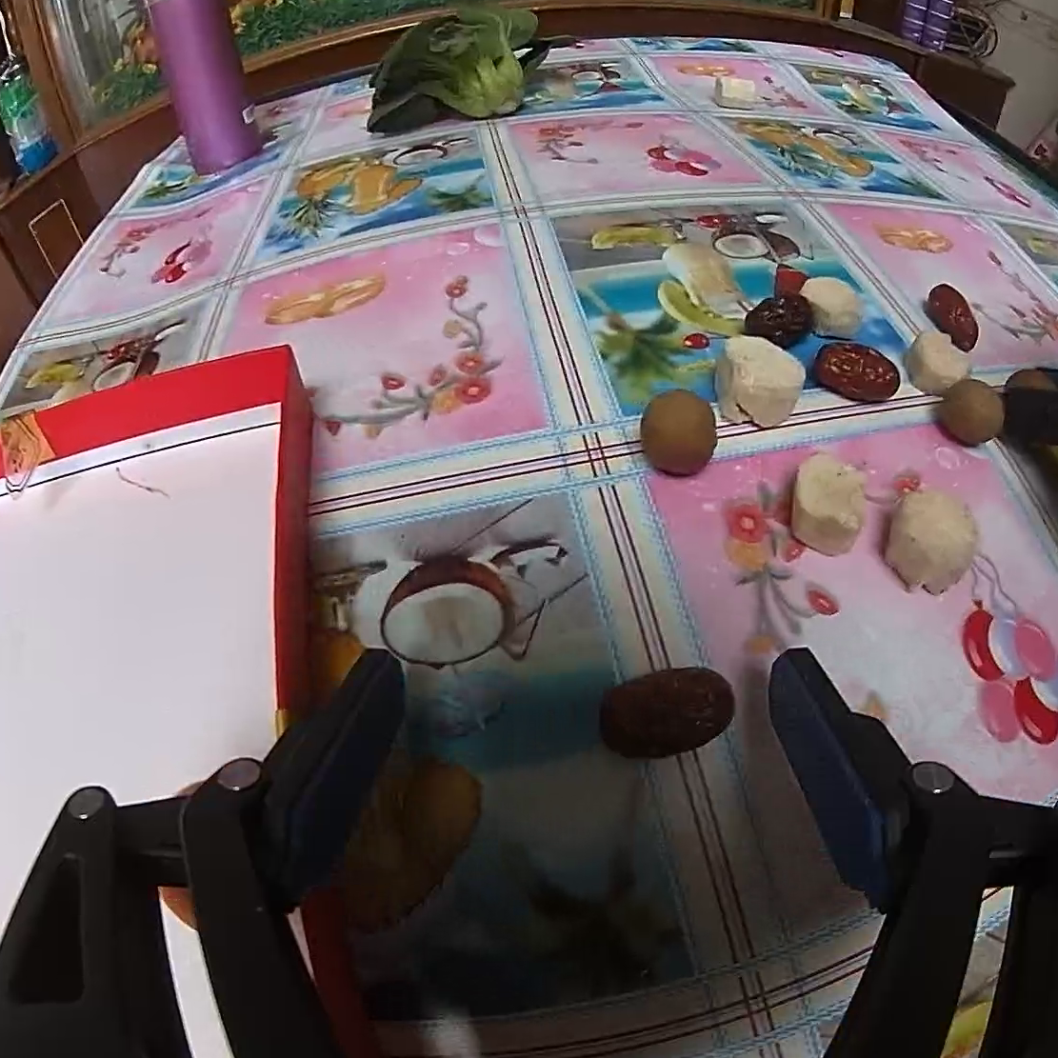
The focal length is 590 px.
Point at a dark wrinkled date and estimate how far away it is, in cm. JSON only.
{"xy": [667, 710], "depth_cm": 11.1}
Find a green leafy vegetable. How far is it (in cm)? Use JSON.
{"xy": [464, 70], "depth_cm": 29.7}
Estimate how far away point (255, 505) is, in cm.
15.2
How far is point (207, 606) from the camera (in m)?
0.132
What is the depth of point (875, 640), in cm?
13.2
